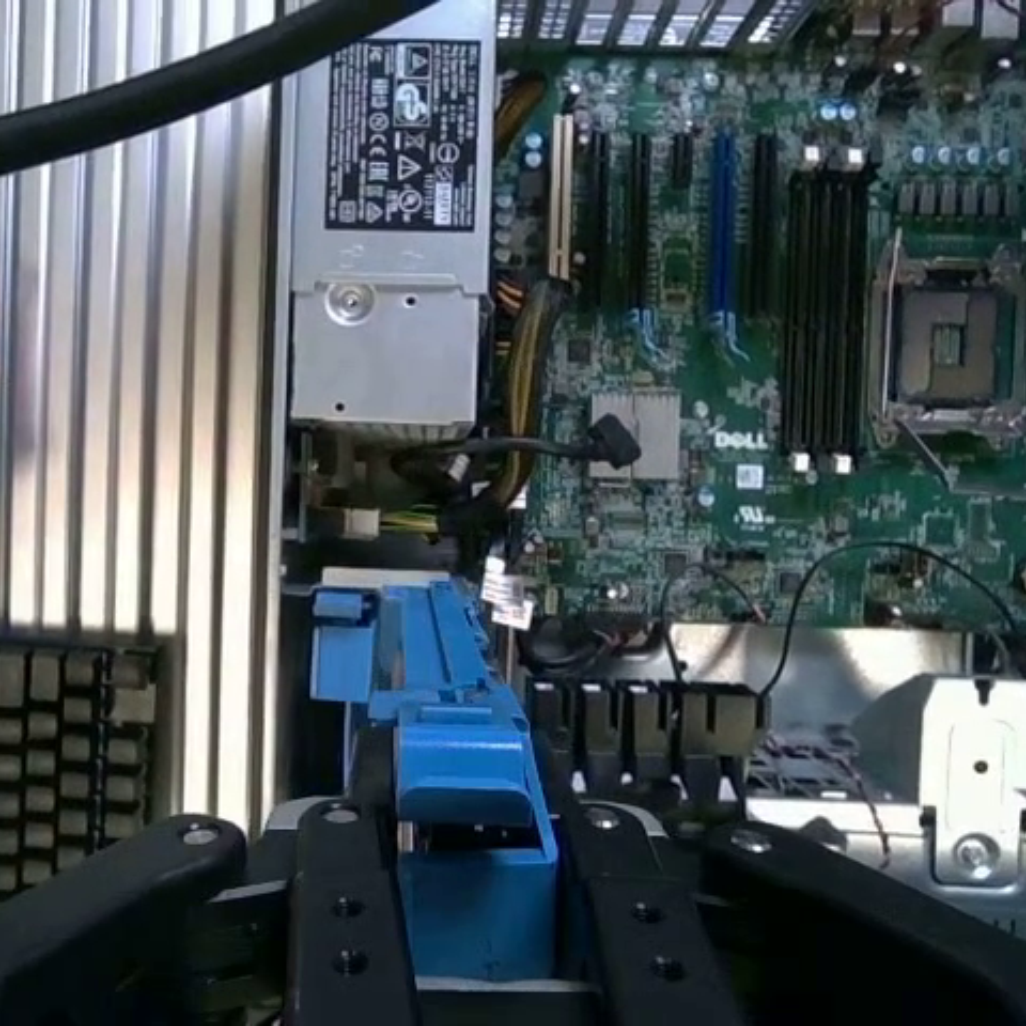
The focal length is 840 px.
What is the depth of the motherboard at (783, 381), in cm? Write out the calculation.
Physical size ~ 28.3 cm
Edge pixels: (783, 58), (783, 616)
Apparent size = 616 - 58 = 558 px
Depth = focal length * physical size / apparent size = 840 * 28.3 / 558 = 42.6 cm
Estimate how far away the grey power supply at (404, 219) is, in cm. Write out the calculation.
Physical size ~ 6.5 cm
Edge pixels: (293, 217), (487, 222)
Apparent size = sqrt((487 - 293)**2 + (222 - 217)**2) = 194 px
Depth = focal length * physical size / apparent size = 840 * 6.5 / 194 = 28.1 cm
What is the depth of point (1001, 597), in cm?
42.3
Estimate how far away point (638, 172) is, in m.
0.413
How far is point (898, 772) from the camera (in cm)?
35.9
